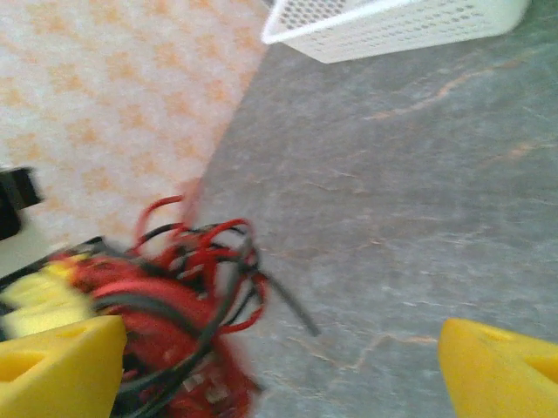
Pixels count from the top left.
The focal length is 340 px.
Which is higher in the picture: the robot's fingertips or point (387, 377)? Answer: the robot's fingertips
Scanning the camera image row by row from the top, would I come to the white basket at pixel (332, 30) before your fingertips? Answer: yes
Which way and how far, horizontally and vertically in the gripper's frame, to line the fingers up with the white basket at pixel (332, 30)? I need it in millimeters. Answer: right: 59, up: 84
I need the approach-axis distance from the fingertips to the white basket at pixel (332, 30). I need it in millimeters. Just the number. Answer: 388
